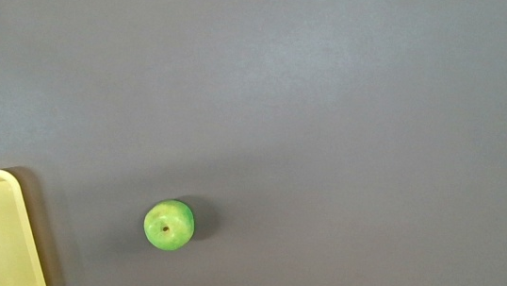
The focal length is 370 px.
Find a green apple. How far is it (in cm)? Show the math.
Location: (169, 225)
Edges: (151, 243), (188, 206)
Apparent size = √((188 - 151)² + (243 - 206)²) = 52 px
True size ≈ 8.2 cm
Depth = focal length × true size / apparent size = 370 × 8.2 / 52 = 58.3 cm
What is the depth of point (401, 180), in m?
0.622
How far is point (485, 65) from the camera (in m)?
0.586
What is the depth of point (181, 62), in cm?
59.8
